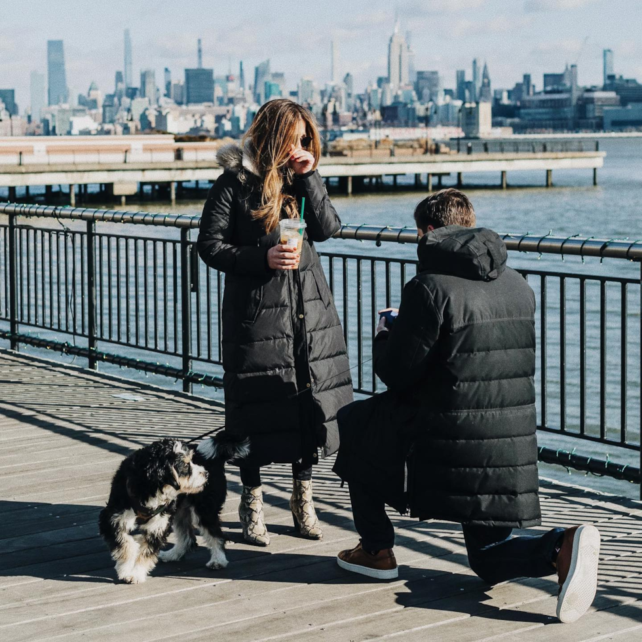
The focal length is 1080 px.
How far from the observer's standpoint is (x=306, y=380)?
14.3ft

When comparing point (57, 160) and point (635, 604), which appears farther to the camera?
point (57, 160)

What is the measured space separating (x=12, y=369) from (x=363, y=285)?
12.1 metres

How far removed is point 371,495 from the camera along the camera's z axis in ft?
13.1

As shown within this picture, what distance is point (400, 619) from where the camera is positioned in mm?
3684

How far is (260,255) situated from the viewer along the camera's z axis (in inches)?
168

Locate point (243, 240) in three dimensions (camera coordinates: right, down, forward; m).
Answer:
(-0.32, -0.33, 4.43)

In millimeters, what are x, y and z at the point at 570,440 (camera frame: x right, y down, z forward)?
(2485, 1192, 10812)

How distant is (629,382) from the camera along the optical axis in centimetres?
1407

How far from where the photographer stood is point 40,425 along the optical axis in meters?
6.66

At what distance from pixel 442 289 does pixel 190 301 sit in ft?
13.8

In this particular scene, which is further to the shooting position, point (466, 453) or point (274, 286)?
point (274, 286)

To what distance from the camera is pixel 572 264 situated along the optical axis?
24.5 meters

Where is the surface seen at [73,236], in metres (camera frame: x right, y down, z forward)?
(-1.91, -0.65, 8.37)

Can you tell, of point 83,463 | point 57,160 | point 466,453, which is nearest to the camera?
point 466,453

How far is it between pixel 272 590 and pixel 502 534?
33.9 inches

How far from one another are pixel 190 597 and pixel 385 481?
0.83 meters

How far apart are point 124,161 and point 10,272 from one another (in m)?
50.6

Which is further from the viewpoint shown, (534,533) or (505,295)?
(534,533)

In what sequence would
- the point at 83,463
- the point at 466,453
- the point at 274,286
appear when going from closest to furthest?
the point at 466,453 < the point at 274,286 < the point at 83,463

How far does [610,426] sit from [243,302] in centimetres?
852

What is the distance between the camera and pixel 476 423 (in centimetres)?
366

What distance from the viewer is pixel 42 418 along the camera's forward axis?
6832mm
